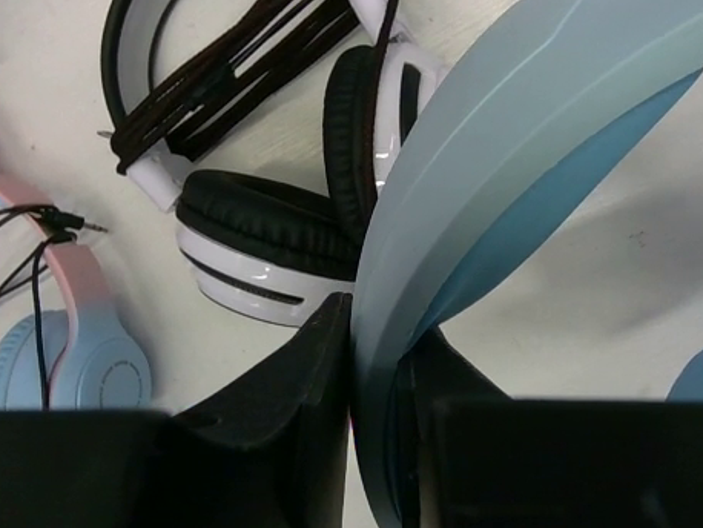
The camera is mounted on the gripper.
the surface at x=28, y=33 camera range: 13.6 inches.
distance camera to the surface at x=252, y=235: 9.6 inches.
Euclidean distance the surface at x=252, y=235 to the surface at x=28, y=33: 8.3 inches.
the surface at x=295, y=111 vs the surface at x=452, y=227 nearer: The surface at x=452, y=227.
